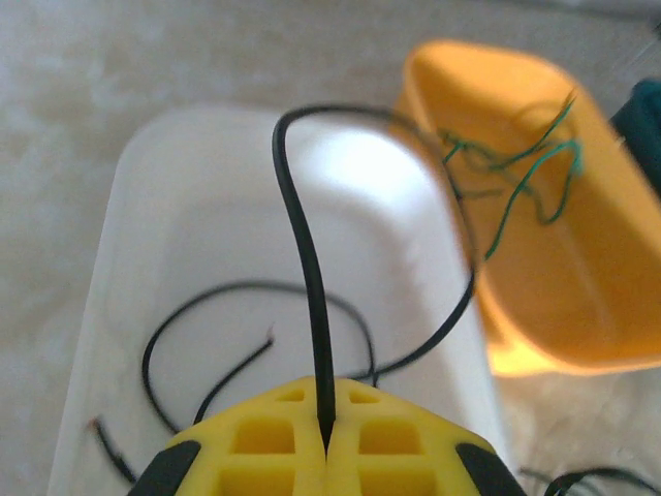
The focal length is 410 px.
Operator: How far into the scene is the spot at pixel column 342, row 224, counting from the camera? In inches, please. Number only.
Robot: 10.5
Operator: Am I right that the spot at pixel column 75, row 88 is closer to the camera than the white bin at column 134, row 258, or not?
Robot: Nope
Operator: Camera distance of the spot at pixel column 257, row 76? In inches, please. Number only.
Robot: 12.7
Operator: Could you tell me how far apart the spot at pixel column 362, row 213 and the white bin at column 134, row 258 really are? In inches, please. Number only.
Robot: 5.5
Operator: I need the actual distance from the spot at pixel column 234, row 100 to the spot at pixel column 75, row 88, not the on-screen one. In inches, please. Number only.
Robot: 4.2
